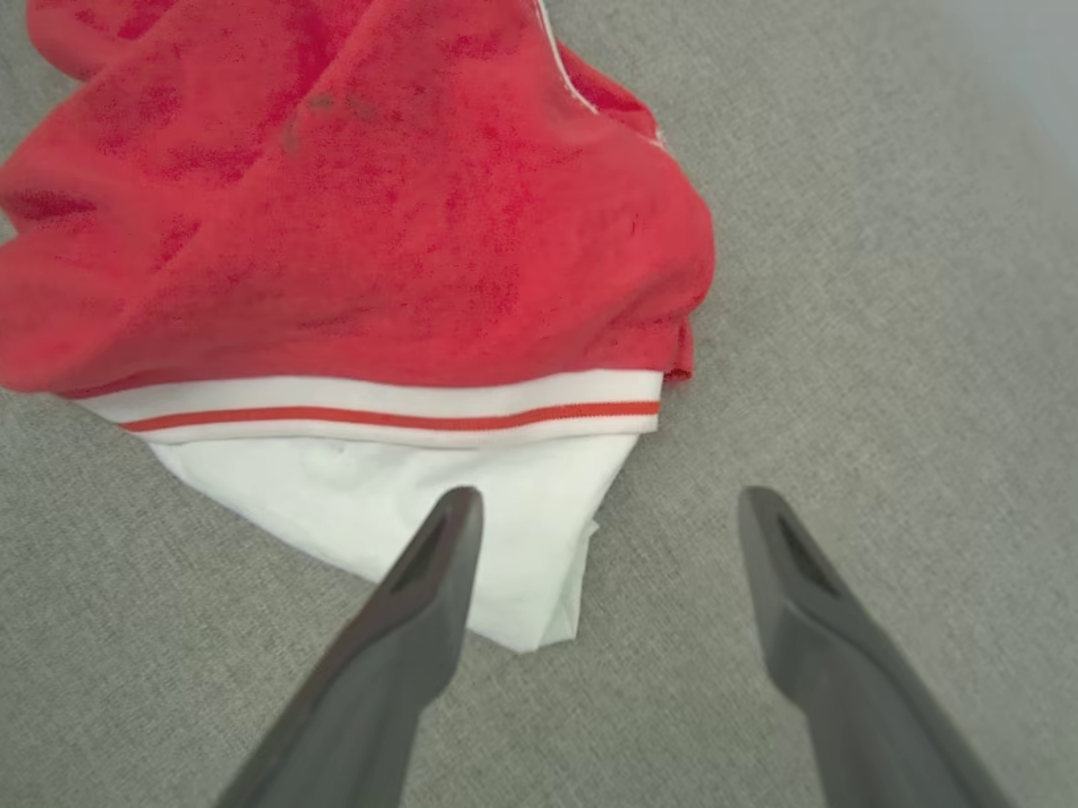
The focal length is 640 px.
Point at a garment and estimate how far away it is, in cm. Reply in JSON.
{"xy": [359, 215], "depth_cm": 14.0}
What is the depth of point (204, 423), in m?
0.167
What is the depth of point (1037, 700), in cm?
22.1
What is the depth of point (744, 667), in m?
0.200
